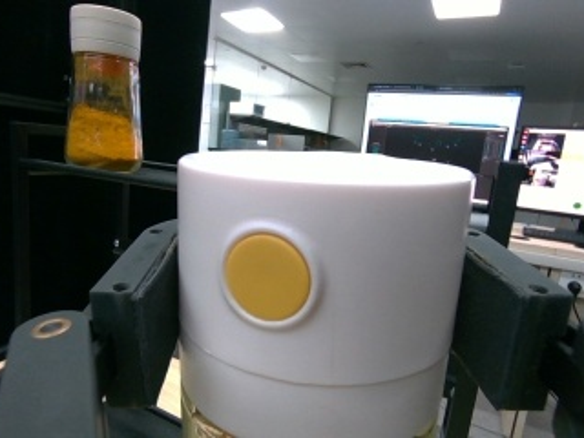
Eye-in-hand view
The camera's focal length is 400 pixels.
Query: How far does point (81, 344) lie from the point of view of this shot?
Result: Roughly 6.3 centimetres.
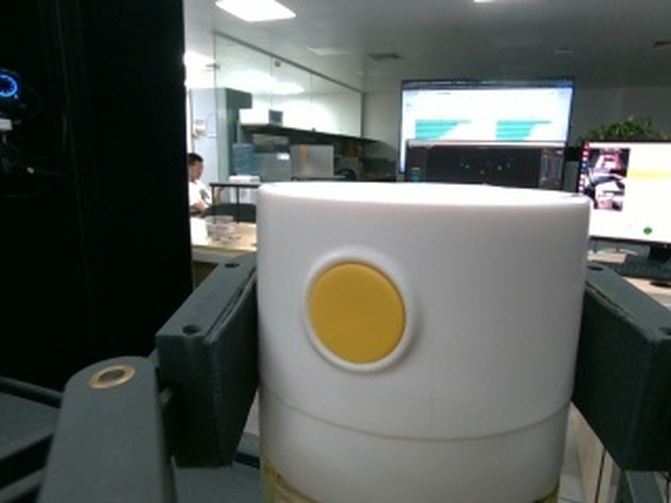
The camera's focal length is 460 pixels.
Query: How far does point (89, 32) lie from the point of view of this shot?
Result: Roughly 119.0 centimetres.
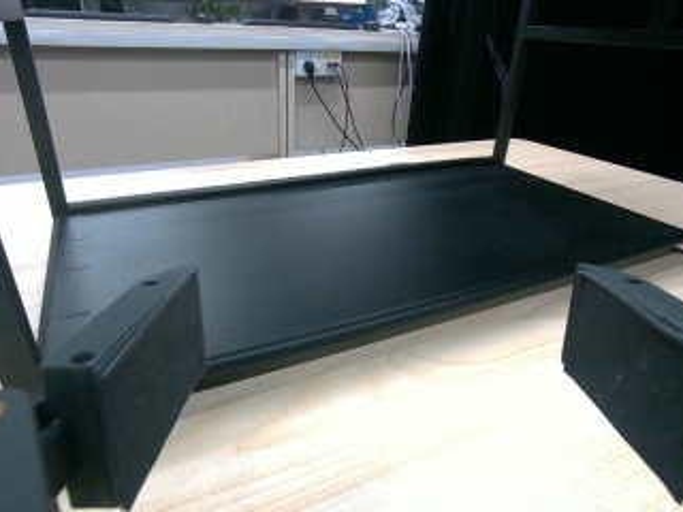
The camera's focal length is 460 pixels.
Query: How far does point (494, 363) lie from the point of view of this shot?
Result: Roughly 18.4 centimetres.
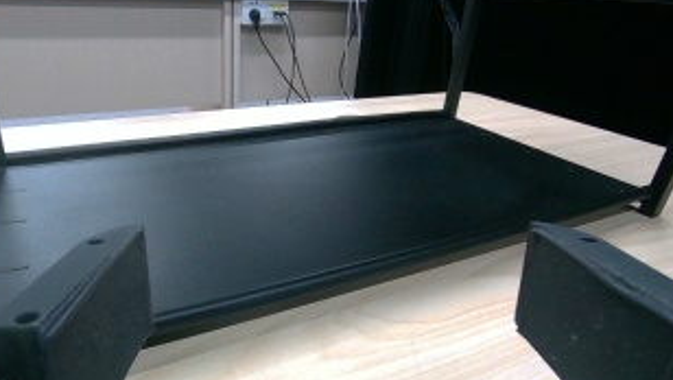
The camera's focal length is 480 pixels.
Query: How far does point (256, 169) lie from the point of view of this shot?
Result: Roughly 28.2 centimetres.
